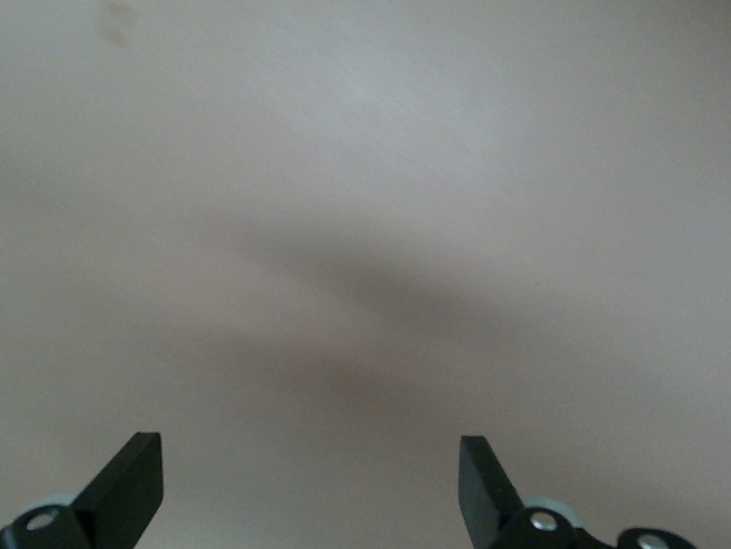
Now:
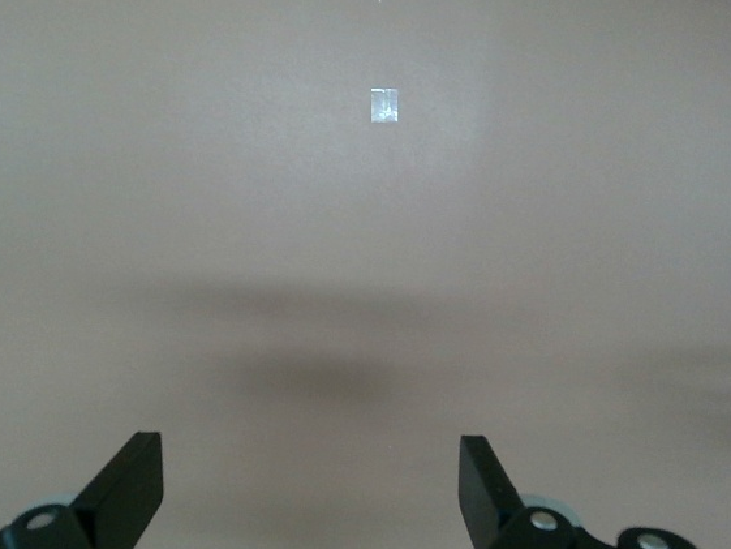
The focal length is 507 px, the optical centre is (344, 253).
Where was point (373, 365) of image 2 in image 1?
[37, 331]
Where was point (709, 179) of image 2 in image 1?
[496, 240]
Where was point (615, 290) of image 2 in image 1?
[340, 340]
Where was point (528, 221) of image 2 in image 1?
[252, 220]
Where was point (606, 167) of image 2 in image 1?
[366, 183]
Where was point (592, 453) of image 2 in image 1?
[266, 519]
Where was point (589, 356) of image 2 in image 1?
[289, 408]
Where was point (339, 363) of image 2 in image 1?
[1, 315]
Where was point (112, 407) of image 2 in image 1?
out of view
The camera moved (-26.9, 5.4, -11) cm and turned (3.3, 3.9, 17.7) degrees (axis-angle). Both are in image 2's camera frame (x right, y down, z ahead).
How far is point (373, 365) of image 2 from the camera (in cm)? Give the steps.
In image 1: (37, 331)
Lens distortion: small
With the camera's turn undone = (37, 331) rotated by (-3.3, -3.9, -17.7) degrees = (29, 466)
Parallax in x = 29 − 373 = -344 px
Pixels from centre = 29 − 344 = -315 px
Depth = (focal length × move right − pixels from centre × move ahead) / parallax = (507 × (-26.9) − (-315) × (-11)) / (-344) = (-13638.3 − 3465) / (-344) = -17103.3 / (-344) = 49.7 cm
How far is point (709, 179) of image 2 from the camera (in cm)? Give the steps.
In image 1: (496, 240)
Lens distortion: small
With the camera's turn undone = (496, 240) rotated by (-3.3, -3.9, -17.7) degrees = (453, 229)
Parallax in x = 453 − 709 = -256 px
Pixels from centre = 453 − 344 = 109 px
Depth = (focal length × move right − pixels from centre × move ahead) / parallax = (507 × (-26.9) − 109 × (-11)) / (-256) = (-13638.3 − (-1199)) / (-256) = -12439.3 / (-256) = 48.6 cm
